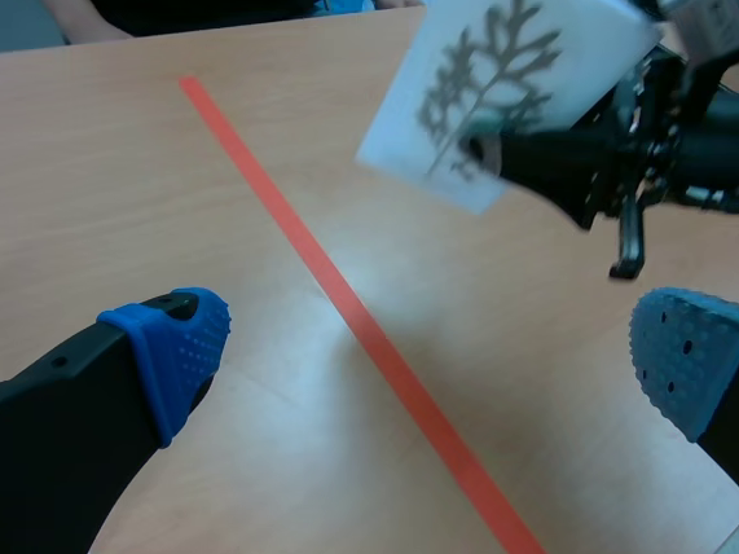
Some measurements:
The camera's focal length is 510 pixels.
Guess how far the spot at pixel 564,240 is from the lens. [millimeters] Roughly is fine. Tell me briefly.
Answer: About 449 millimeters.
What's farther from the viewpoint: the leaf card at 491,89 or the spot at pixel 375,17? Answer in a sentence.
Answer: The spot at pixel 375,17 is more distant.
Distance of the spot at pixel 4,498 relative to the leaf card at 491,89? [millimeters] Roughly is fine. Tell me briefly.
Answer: Straight line: 234 millimeters.
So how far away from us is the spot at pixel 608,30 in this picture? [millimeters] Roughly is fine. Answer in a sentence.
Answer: It's about 210 millimeters away.
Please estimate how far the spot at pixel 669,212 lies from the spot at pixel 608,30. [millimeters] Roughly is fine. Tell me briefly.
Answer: About 351 millimeters apart.
